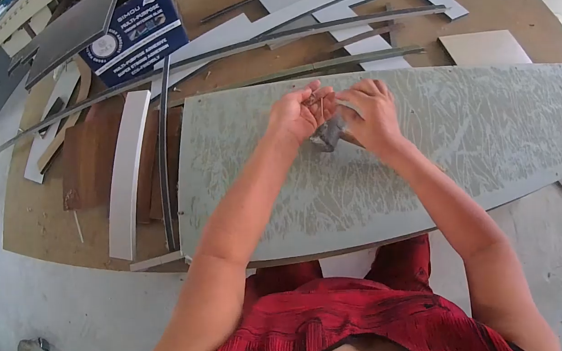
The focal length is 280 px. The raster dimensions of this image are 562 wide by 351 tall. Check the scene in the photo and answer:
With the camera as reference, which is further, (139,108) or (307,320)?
(139,108)

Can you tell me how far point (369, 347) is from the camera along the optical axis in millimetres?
228

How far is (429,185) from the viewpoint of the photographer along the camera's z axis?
0.336 metres

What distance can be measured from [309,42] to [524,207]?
1.256 meters

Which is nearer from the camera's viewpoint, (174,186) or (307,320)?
(307,320)

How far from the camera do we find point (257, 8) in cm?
73.2

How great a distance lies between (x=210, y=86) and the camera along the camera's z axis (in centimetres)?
68.9

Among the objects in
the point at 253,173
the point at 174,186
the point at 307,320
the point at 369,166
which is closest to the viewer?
the point at 307,320

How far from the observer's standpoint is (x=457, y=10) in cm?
62.8

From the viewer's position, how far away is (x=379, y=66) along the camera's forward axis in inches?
23.36

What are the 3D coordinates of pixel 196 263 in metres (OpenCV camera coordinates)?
(-0.113, 0.115, 0.339)

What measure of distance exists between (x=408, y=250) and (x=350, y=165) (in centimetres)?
25.6

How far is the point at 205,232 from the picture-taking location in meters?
0.355

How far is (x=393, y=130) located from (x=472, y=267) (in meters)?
0.226

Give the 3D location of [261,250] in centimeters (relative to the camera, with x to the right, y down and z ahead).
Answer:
(-3.7, 13.2, 47.8)

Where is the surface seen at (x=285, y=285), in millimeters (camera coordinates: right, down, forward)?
(0, 222, 535)

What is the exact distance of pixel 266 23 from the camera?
0.694m

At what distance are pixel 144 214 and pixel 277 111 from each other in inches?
15.91

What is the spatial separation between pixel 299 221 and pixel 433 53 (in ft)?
1.795

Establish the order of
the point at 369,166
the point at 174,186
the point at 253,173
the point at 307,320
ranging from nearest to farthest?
1. the point at 307,320
2. the point at 253,173
3. the point at 369,166
4. the point at 174,186

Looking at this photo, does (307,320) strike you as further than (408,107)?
No

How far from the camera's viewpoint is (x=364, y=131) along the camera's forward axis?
37.1cm

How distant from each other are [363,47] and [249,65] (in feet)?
0.987
